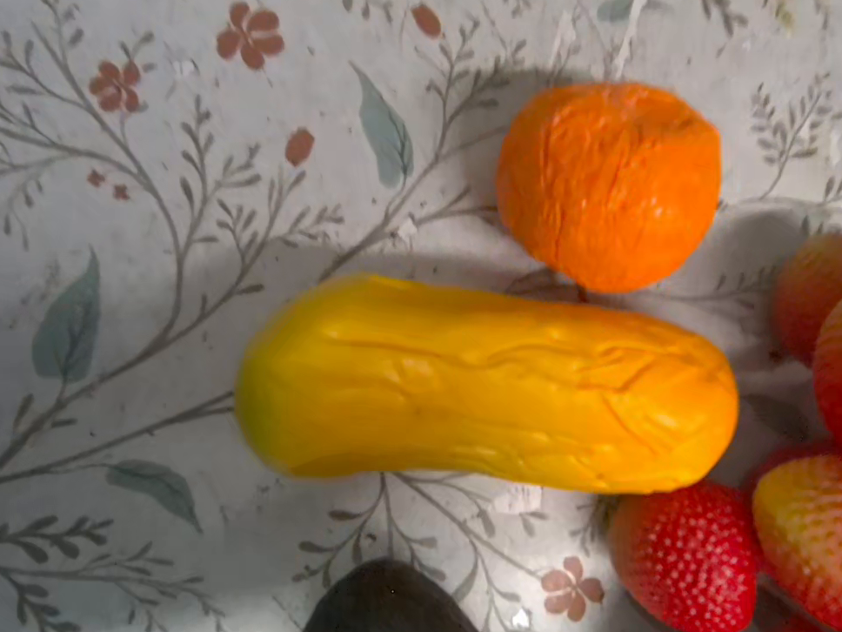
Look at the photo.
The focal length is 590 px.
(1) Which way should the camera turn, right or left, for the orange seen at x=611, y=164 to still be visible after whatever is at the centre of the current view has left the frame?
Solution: Right.
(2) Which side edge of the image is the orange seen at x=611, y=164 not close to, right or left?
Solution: Left.
